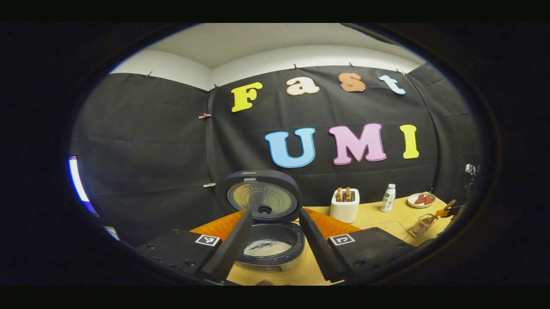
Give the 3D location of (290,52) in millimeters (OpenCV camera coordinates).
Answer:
(143, -1109, 931)

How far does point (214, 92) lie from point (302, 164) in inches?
44.80

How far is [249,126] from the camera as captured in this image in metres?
0.999

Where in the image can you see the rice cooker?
[270,246]

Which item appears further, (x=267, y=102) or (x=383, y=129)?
(x=267, y=102)

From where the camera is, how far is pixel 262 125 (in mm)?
959

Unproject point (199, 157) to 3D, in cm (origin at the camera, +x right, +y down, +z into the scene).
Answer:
(-65.3, 1.2, 106.0)

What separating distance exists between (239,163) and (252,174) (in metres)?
0.718

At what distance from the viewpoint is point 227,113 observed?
3.541ft

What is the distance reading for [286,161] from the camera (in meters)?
0.903

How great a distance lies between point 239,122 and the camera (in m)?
1.034

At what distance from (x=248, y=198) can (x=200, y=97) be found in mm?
1221

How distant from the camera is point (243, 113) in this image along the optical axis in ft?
3.343

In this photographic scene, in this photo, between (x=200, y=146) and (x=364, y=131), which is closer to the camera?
(x=364, y=131)

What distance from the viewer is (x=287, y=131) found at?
0.893m

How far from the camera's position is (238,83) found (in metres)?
1.039

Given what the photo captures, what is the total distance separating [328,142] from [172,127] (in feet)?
3.799
